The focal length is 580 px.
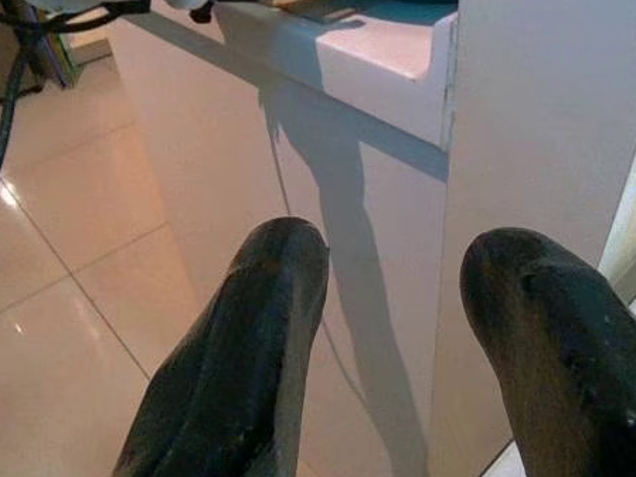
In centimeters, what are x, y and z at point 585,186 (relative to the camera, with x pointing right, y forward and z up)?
(11.6, 23.9, 2.3)

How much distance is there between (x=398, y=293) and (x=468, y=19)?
0.779ft

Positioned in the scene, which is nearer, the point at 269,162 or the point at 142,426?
the point at 142,426

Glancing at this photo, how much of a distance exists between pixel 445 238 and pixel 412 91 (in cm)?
9.5

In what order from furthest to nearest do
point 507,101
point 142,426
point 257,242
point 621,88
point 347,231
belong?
point 347,231 > point 507,101 > point 621,88 > point 257,242 > point 142,426

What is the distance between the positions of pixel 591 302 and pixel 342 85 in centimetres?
30.2

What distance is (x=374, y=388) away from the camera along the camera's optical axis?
571mm

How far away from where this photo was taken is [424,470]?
563 mm

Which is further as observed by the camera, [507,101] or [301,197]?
[301,197]

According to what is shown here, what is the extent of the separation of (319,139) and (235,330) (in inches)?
14.36

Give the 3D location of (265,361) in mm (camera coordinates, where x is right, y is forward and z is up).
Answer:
(-6, 64, -13)

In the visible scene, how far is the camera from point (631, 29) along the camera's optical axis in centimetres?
18.9

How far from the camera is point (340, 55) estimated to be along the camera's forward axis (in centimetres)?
34.0

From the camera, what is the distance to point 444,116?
29.1 cm

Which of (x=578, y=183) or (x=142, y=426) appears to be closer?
(x=142, y=426)

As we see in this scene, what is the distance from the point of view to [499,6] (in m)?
0.229

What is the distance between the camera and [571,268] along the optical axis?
0.077m

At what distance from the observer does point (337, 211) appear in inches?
17.86

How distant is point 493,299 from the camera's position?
3.54 inches

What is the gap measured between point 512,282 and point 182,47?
522mm

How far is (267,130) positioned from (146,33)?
0.215m

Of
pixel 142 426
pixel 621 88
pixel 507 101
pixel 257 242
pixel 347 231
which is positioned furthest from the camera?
pixel 347 231

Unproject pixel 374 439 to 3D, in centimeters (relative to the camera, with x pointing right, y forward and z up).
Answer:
(6.3, 64.7, -22.3)
